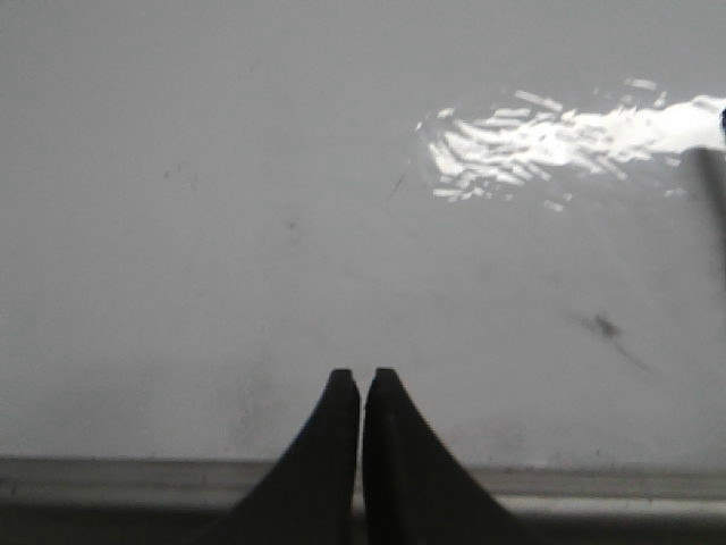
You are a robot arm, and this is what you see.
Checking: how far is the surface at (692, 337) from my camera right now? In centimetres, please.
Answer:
Around 23.1 centimetres
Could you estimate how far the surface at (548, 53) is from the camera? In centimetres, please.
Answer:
Around 28.0 centimetres
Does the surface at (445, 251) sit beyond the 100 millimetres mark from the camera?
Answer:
Yes
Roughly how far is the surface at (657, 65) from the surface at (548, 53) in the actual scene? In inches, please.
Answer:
Around 2.0 inches
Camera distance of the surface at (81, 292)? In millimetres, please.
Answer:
Around 264 millimetres
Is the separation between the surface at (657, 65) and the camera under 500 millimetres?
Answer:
Yes
